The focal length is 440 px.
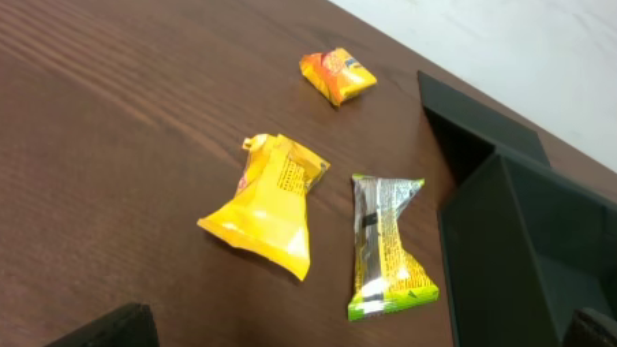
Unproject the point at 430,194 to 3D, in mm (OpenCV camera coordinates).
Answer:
(112, 19, 396)

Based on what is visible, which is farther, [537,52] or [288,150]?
[537,52]

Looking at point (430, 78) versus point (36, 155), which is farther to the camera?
point (430, 78)

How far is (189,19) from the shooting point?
0.42 meters

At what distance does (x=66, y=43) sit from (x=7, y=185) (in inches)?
5.22

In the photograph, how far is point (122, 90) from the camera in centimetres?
32.3

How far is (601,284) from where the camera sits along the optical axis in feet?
1.34

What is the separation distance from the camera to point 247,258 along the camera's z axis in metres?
0.27

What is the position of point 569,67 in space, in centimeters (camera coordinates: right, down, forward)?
(35.9, -14.6, 57.1)

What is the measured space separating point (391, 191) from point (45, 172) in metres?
0.21

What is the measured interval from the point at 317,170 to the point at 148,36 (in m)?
0.19

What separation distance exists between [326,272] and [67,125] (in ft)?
0.60

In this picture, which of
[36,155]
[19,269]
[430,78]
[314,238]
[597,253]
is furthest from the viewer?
[430,78]

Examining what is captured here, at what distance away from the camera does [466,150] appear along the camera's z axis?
479 millimetres

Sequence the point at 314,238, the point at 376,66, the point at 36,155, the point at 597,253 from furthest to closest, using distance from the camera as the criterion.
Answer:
the point at 376,66 → the point at 597,253 → the point at 314,238 → the point at 36,155

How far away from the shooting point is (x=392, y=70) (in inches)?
20.89

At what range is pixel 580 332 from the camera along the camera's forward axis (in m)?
0.08

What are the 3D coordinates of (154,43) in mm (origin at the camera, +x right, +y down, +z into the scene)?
(-123, -106, 373)

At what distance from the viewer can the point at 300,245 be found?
0.26 meters

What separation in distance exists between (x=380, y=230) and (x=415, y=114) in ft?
0.76

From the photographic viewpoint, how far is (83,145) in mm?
280

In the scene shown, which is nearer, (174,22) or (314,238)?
(314,238)

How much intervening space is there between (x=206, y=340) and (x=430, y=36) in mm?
503
